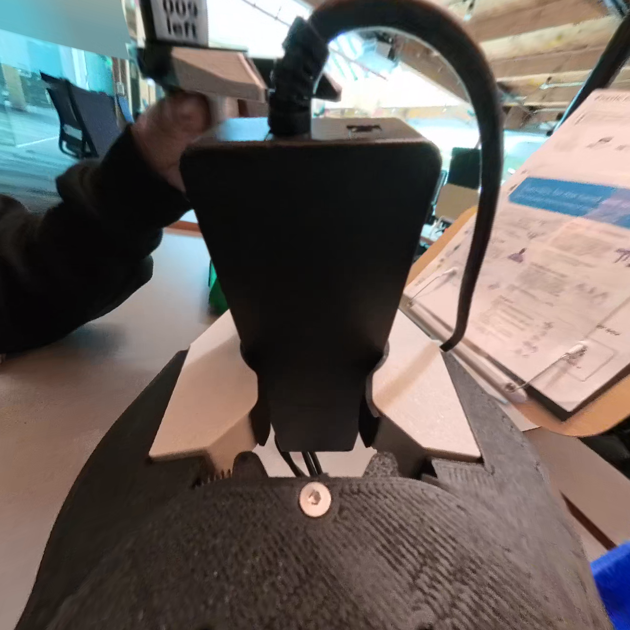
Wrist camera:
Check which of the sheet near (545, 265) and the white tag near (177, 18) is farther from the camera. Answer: sheet
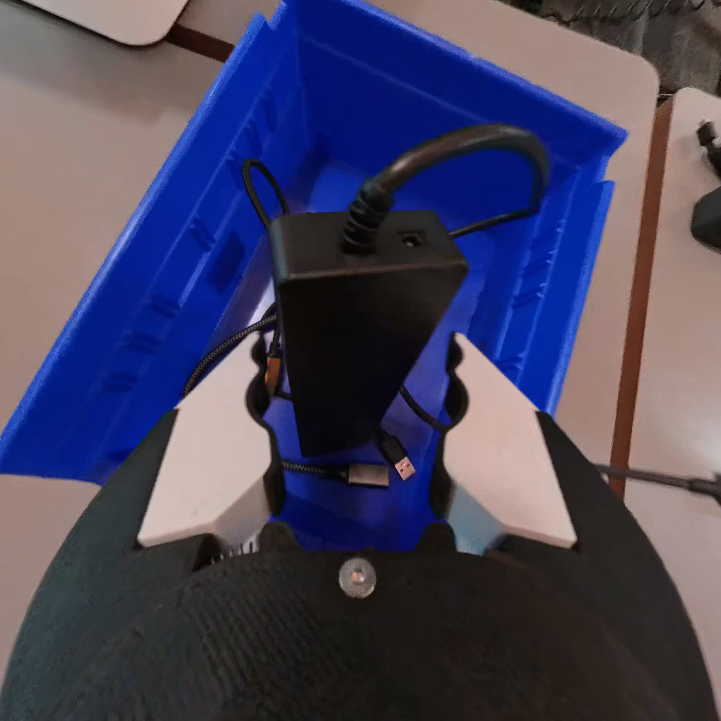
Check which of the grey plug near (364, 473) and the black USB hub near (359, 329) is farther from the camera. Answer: grey plug
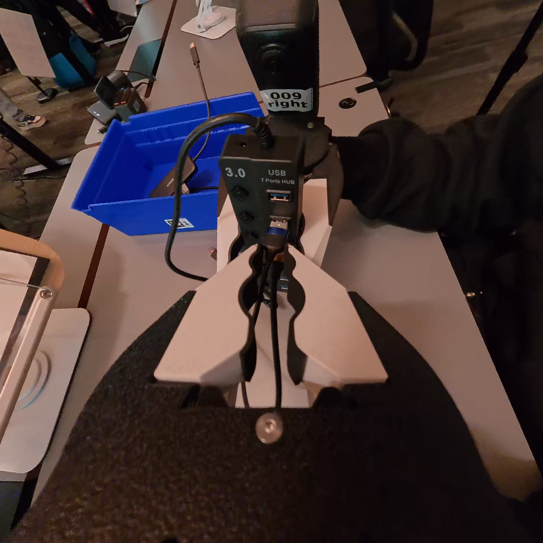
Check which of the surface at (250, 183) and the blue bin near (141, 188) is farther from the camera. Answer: blue bin near (141, 188)
